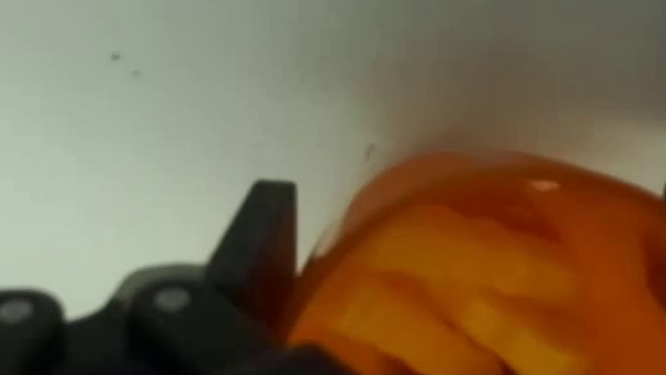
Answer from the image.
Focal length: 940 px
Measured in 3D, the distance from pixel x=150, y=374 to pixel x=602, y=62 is 11.7 cm.
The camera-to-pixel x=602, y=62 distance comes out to 19.1 cm.
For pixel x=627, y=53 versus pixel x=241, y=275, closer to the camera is pixel x=241, y=275.
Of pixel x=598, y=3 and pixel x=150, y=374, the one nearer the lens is pixel x=150, y=374.
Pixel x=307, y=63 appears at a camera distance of 20.0 cm.
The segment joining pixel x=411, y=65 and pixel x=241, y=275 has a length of 8.6 cm.
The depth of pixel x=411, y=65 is 19.7 cm.
